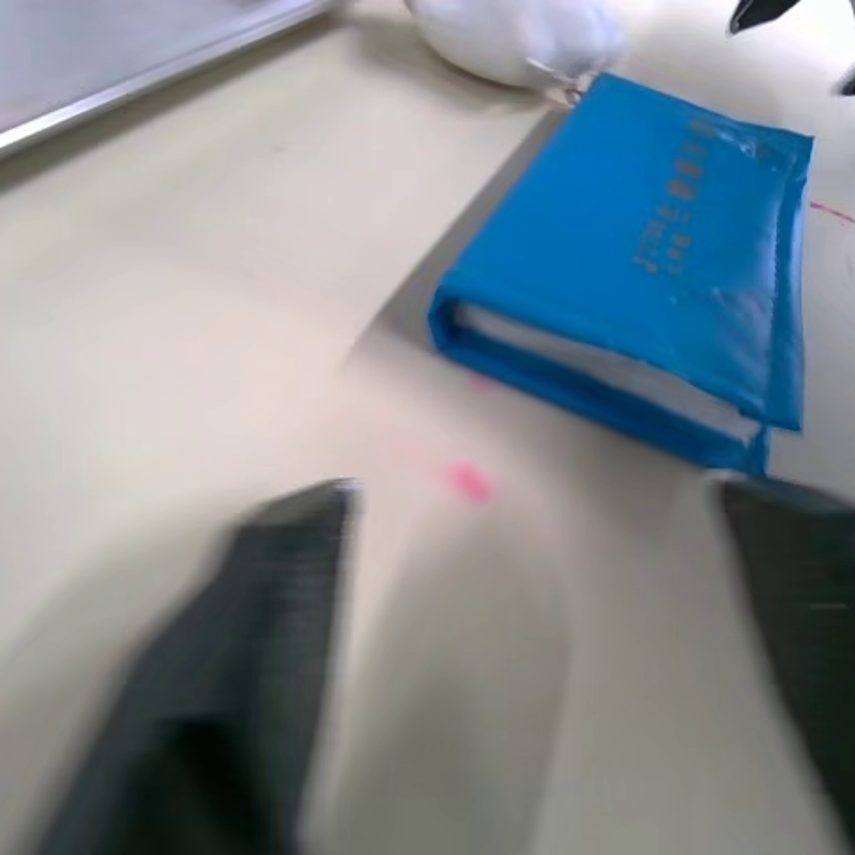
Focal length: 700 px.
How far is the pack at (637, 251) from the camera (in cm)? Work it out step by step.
Physical size ~ 8.0 cm
Edge pixels: (506, 196), (801, 321)
Apparent size = sqrt((801 - 506)**2 + (321 - 196)**2) = 320 px
Depth = focal length * physical size / apparent size = 700 * 8.0 / 320 = 17.5 cm
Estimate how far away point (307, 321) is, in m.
0.155
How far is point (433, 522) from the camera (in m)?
0.127
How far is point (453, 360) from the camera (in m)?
0.158
